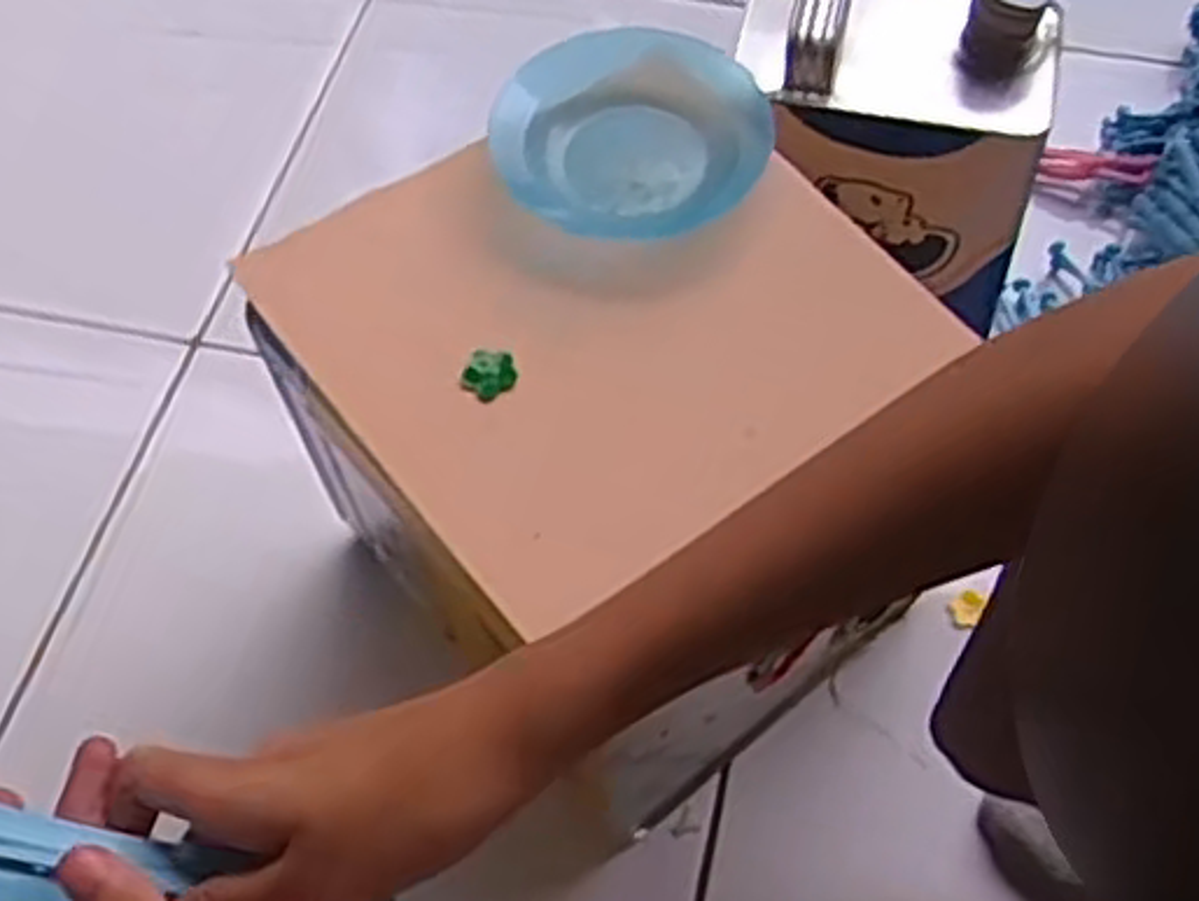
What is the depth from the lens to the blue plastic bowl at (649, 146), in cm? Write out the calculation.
Opposite edges: (488, 133), (775, 133)
Real span parallel to the image plane ≈ 13.3 cm
Span in the image = 775 - 488 = 287 px
Focal length ≈ 1330 px
Depth = focal length · real span / span in the image = 1330 · 13.3 / 287 = 61.6 cm
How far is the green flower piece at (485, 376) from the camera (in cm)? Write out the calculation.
Opposite edges: (459, 376), (519, 376)
Real span parallel to the image plane ≈ 2.6 cm
Span in the image = 519 - 459 = 60 px
Depth = focal length · real span / span in the image = 1330 · 2.6 / 60 = 57.6 cm
